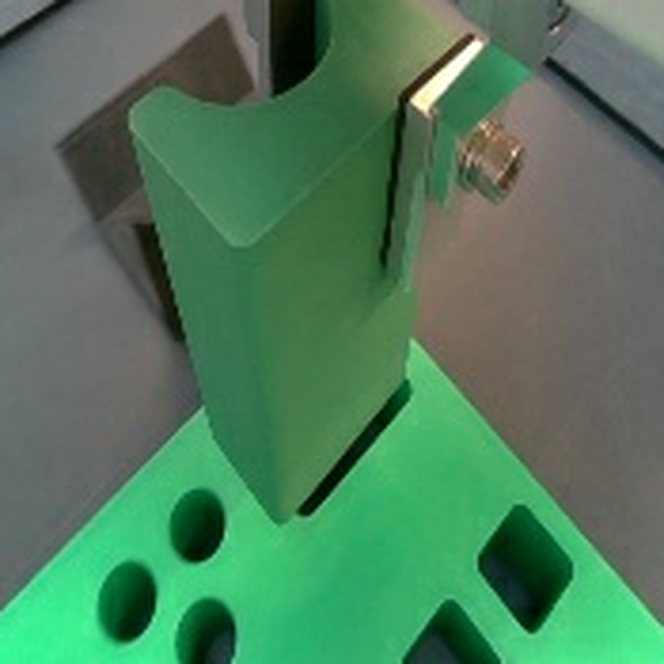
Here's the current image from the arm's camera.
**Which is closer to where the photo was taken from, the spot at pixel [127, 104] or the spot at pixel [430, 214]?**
The spot at pixel [430, 214].

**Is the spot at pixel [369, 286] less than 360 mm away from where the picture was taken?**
Yep.

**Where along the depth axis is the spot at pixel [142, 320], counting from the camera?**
319 mm.

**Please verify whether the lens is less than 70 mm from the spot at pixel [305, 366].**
Nope.

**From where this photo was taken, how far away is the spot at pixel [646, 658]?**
207 mm.

